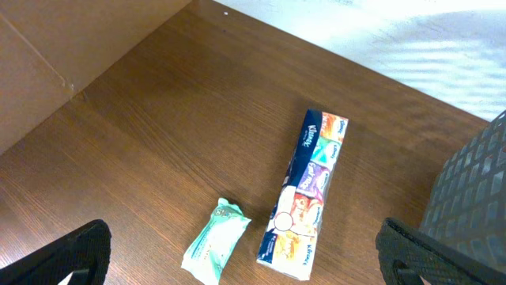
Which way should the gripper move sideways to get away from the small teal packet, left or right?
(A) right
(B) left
A
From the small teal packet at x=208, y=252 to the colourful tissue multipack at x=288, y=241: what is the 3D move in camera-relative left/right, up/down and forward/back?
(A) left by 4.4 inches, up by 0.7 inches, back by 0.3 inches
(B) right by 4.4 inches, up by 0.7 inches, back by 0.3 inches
B
